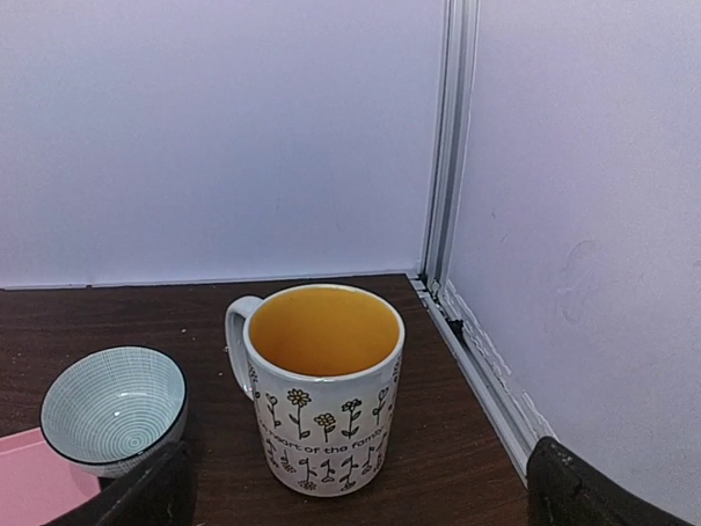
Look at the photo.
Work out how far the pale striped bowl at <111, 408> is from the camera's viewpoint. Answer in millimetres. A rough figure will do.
About 255 mm.
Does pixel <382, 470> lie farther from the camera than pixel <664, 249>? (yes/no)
Yes.
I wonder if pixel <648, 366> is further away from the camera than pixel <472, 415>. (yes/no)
No.
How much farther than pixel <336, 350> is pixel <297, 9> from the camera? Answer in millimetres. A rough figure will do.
About 124 mm.
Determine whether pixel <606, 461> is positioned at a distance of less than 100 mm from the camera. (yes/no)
No.
